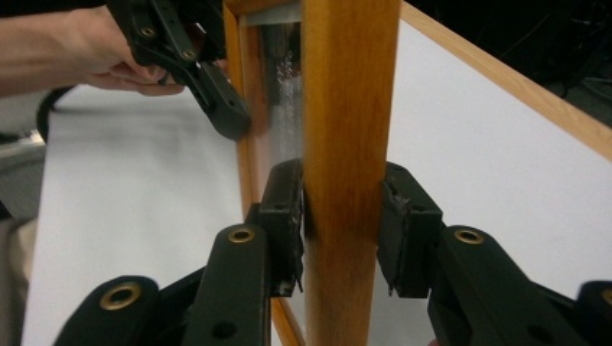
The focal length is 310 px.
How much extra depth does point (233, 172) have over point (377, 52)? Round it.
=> Around 8 inches.
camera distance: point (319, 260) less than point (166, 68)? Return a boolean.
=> True
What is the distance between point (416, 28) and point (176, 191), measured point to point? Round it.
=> Around 19 inches.
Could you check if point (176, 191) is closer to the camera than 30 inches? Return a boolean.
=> True
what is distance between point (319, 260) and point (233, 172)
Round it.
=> Around 8 inches.
